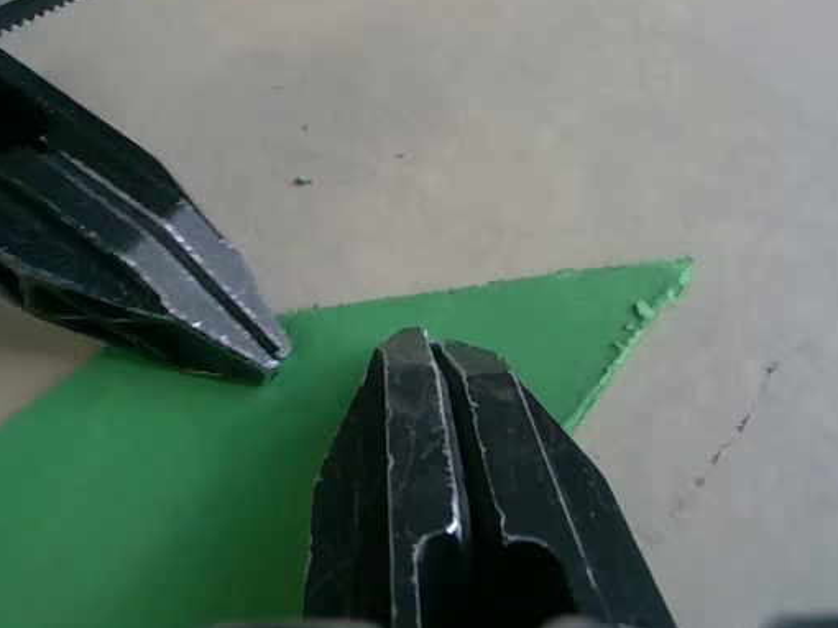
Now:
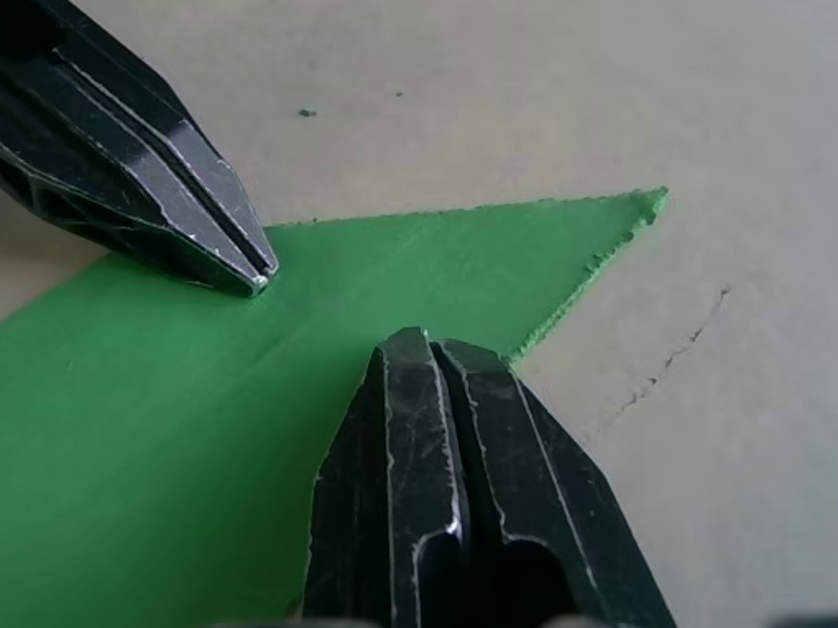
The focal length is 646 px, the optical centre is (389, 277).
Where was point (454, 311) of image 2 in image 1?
hidden
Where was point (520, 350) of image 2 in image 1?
hidden
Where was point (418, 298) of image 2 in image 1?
hidden
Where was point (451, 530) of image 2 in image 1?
on the gripper
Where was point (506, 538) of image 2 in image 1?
on the gripper
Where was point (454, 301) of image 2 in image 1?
hidden
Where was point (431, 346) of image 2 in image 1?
on the gripper
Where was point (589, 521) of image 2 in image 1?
on the gripper
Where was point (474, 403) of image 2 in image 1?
on the gripper
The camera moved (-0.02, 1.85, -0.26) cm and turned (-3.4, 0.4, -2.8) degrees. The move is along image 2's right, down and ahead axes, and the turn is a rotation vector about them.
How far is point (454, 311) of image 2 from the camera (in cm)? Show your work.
Same point in image 1: hidden, so can't triangulate
Estimated depth ~ 10.9 cm
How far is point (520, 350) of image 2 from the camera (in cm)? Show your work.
Same point in image 1: hidden, so can't triangulate
Estimated depth ~ 10.6 cm
